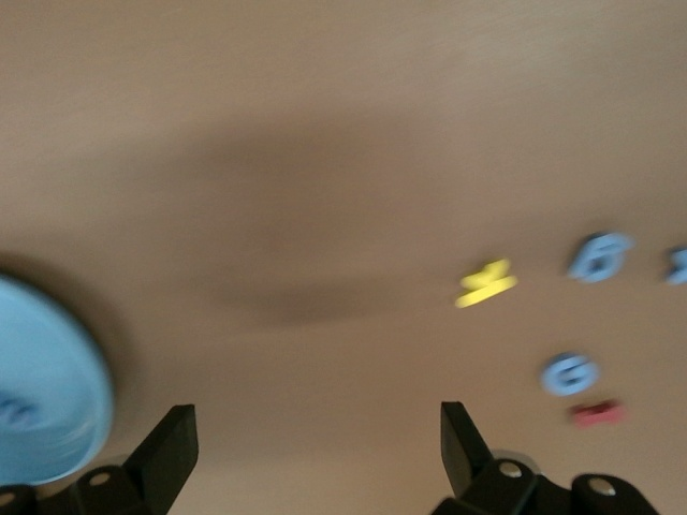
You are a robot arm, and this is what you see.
In gripper-forward terms, how far away is the blue letter seen at column 599, row 258 from the tips (cm)? Round it.
Answer:
11 cm
In the end effector frame, what up/down move lines me up with the blue letter seen at column 599, row 258 (cm)? Round it.
Answer:
up by 5 cm
How far in the gripper's pointing direction does the blue plate seen at column 56, row 385 lie beyond the fingertips (cm)? Round it.
Answer:
16 cm
For alignment with the blue plate seen at column 56, row 385, what lateral step should the arm take (cm)? Round it.
Answer:
left by 22 cm
